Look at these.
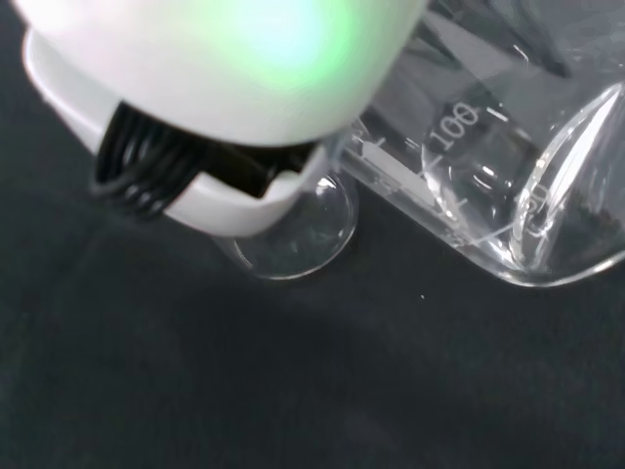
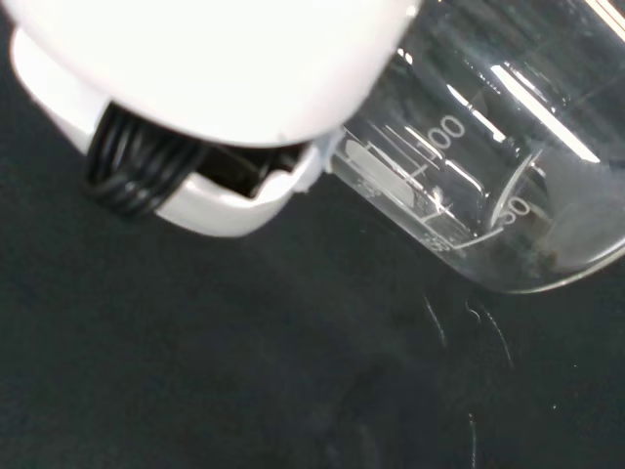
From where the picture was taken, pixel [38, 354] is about 23.4 cm away.
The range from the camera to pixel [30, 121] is 23.9 cm.
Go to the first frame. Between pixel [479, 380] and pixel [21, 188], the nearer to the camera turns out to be pixel [479, 380].
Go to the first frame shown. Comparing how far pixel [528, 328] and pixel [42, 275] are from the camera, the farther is pixel [42, 275].
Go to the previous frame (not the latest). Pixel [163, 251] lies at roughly 26.8 cm from the camera.
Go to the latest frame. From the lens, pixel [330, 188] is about 28.0 cm away.
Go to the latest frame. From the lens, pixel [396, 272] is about 28.8 cm away.
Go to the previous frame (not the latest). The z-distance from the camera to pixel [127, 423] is 23.7 cm.
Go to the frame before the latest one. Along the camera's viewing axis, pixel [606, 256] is 21.3 cm out.
